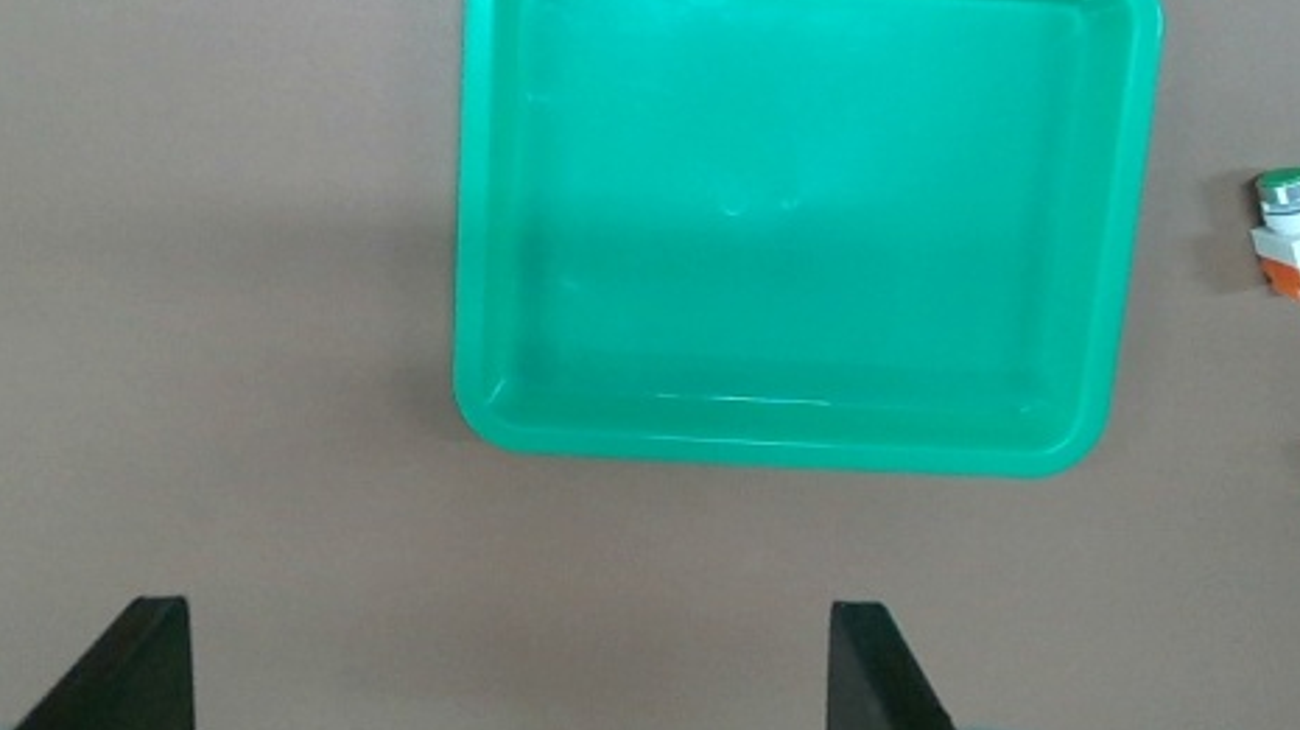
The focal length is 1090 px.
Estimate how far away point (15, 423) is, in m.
0.595
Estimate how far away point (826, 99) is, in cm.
55.0
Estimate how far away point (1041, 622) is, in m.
0.613
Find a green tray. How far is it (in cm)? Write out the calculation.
Location: (800, 188)
Endpoints: (463, 181), (1135, 217)
Span in pixels = √((1135 - 463)² + (217 - 181)²) = 673 px
Actual span ≈ 33.2 cm
Depth = focal length · actual span / span in pixels = 1090 · 33.2 / 673 = 53.8 cm
